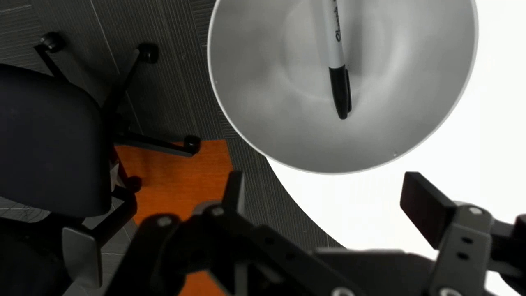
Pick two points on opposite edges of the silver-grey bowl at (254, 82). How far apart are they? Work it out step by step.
Physical size ≈ 16.9 cm
Opposite edges: (212, 87), (465, 87)
Apparent size = 465 − 212 = 253 px
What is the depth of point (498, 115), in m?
0.259
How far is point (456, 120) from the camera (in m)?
0.268
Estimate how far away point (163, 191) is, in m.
1.378
